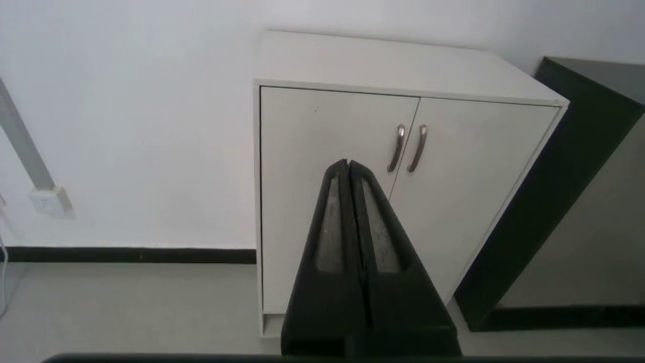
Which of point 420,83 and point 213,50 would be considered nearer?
point 420,83

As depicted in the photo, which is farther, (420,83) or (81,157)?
(81,157)

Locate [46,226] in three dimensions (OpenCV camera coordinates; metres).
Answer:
(-0.790, 0.118, 0.947)

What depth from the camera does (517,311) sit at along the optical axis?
976 mm

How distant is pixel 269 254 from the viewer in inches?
26.62

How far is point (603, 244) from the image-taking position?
79.1 cm

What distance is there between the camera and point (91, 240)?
99.3 cm

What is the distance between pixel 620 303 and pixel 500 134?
890 mm

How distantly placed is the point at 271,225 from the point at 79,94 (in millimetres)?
533

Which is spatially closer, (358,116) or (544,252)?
(358,116)

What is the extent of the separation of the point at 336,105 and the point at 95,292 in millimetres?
950

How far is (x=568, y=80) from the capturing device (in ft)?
2.273

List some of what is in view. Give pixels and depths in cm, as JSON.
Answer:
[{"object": "floor", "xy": [131, 303], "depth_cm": 96.3}]

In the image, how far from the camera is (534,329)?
1.062 m

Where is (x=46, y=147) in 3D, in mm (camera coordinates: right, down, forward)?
(-666, -91, 797)

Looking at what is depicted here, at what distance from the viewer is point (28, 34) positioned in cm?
65.4

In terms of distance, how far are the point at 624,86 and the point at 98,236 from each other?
1.348 m

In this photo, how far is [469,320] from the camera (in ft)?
3.317
